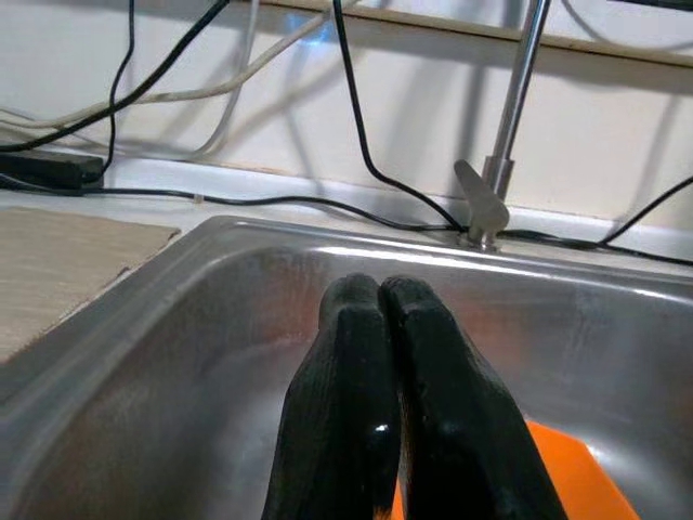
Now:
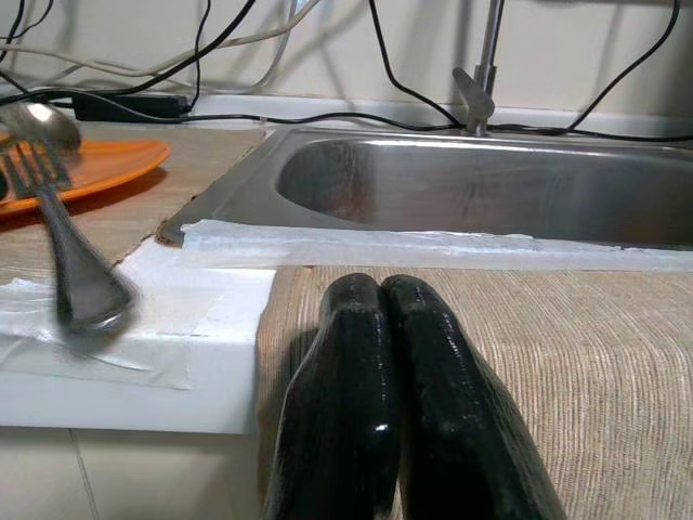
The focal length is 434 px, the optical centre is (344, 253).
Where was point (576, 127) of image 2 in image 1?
[612, 241]
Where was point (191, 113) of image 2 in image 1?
[101, 182]
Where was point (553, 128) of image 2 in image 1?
[582, 241]
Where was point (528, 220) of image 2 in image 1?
[546, 369]
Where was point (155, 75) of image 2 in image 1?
[59, 128]
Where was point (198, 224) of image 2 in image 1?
out of view
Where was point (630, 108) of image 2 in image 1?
[686, 223]
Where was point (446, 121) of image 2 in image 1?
[442, 221]
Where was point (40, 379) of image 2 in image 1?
out of view
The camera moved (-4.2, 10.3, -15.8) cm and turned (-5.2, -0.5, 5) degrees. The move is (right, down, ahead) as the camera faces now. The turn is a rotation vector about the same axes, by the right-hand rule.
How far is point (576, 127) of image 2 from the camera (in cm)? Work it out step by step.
In image 1: (612, 241)
Lens distortion: small
With the camera's turn undone = (612, 241) rotated by (5.2, 0.5, -5) degrees = (616, 177)
Shift in y = 177 - 127 = 50 px
Pixels from centre = 177 - 253 = -76 px
Depth = (focal length * move down - pixels from centre * move ahead) / shift = (434 * 10.3 - (-76) * (-15.8)) / 50 = (4470.2 - 1200.8) / 50 = 3269.4 / 50 = 65.4 cm
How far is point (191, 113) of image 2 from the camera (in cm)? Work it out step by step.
In image 1: (101, 182)
Lens distortion: small
With the camera's turn undone = (101, 182) rotated by (5.2, 0.5, -5) degrees = (95, 163)
Shift in x = 95 - 191 = -96 px
Pixels from centre = 95 - 344 = -249 px
Depth = (focal length * move right - pixels from centre * move ahead) / shift = (434 * (-4.2) - (-249) * (-15.8)) / (-96) = (-1822.8 - 3934.2) / (-96) = -5757 / (-96) = 60.0 cm
